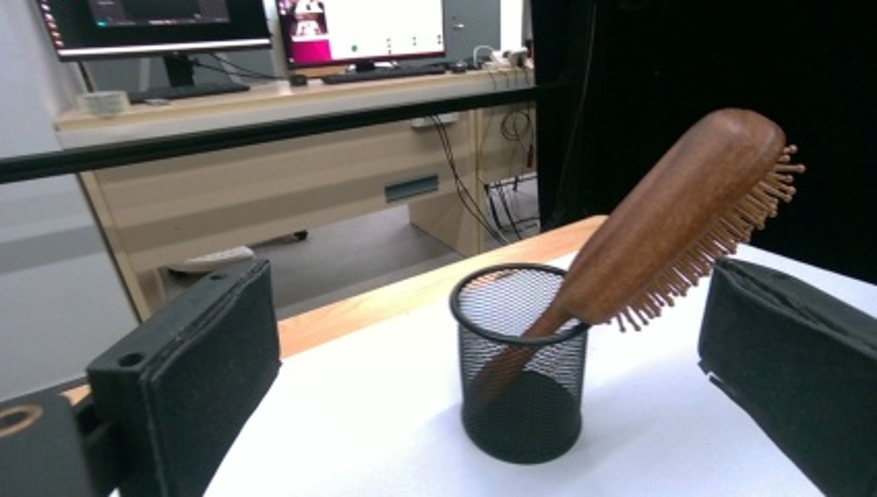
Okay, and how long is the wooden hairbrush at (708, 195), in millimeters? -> 122 millimeters
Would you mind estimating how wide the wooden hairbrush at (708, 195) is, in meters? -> 0.051 meters
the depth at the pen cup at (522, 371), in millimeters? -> 251 millimeters
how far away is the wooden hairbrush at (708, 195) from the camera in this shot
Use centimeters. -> 20.0 centimeters
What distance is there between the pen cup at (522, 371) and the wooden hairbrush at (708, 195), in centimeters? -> 12.9 centimeters
